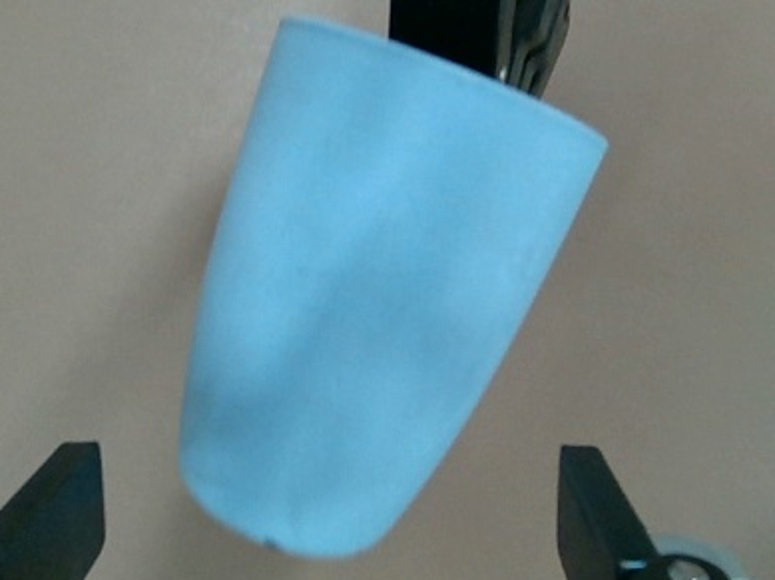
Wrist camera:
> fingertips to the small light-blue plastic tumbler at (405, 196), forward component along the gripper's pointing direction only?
15 mm.
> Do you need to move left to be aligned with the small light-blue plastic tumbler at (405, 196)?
No.
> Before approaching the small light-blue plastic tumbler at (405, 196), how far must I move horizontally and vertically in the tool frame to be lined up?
16 mm to the right, 62 mm up.
